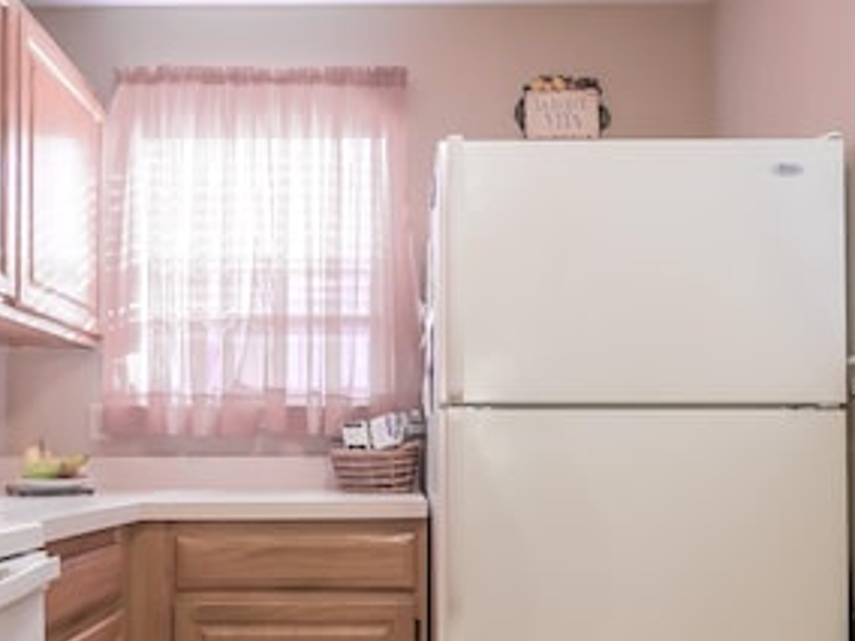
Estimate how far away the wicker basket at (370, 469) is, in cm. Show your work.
Opposite edges: (331, 473), (422, 465)
Physical size ~ 25.4 cm
Apparent size = sqrt((422 - 331)**2 + (473 - 465)**2) = 91 px
Focal length ~ 920 px
Distance from the camera = focal length * physical size / apparent size = 920 * 25.4 / 91 = 256.8 cm
